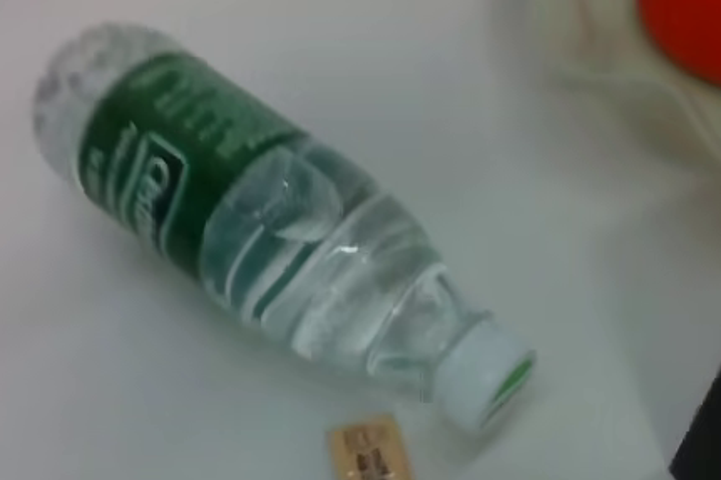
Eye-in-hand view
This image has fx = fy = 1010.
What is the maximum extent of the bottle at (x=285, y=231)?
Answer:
about 184 mm
